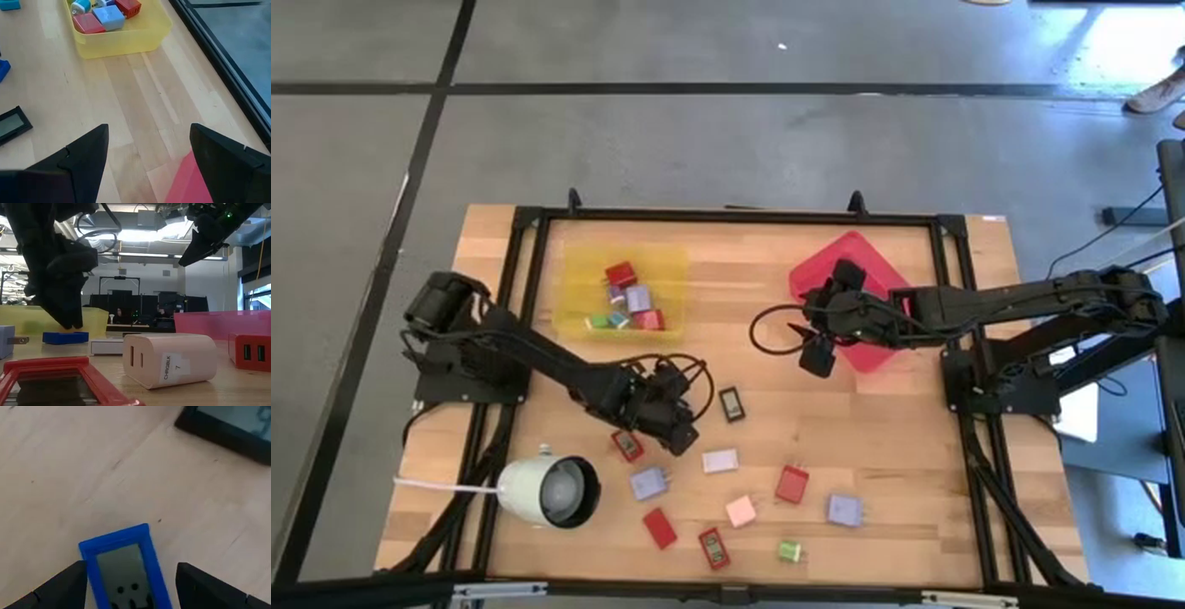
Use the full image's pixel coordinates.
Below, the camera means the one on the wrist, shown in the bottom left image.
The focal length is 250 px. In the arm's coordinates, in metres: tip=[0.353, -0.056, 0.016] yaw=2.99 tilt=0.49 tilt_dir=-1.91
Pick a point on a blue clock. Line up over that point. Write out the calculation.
Blue clock: at (130, 594)
Spot straight below the gripper: (127, 571)
Gap right in the picture ≈ 0.002 m
Gap up in the picture ≈ -0.011 m
Picture right, in the arm's axes = (cos(yaw), sin(yaw)) = (cos(2.99), sin(2.99)) = (-0.989, 0.151)
Picture up, in the arm's axes = (-sin(yaw), cos(yaw)) = (-0.151, -0.989)
Move = gap right · picture right + gap up · picture up = 0.002 · (-0.989, 0.151) + (-0.011) · (-0.151, -0.989) = (0.000, 0.011) m
New position = tip + move = (0.353, -0.056) + (0.000, 0.011) = (0.353, -0.045) m
Length of the move = √(0.000² + 0.011²) = 0.011 m
Lined up already (within 0.02 m)? 0.011 < 0.02, so yes
